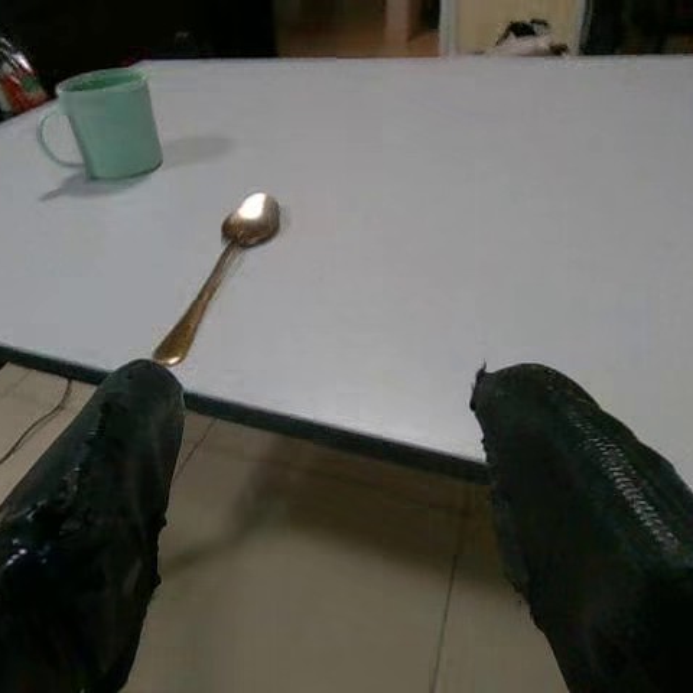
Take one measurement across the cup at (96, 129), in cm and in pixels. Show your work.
Actual span ~ 9.8 cm
Endpoints: (85, 74), (106, 178)
Span in the image = sqrt((106 - 85)**2 + (178 - 74)**2) = 106 px
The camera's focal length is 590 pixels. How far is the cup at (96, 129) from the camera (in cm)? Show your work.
Distance from the camera = focal length * actual span / span in the image = 590 * 9.8 / 106 = 54.5 cm
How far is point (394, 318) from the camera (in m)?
0.331
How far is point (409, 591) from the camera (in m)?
0.869
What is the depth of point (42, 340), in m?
0.353
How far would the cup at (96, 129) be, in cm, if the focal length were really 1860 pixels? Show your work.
Distance from the camera = focal length * actual span / span in the image = 1860 * 9.8 / 106 = 172.0 cm
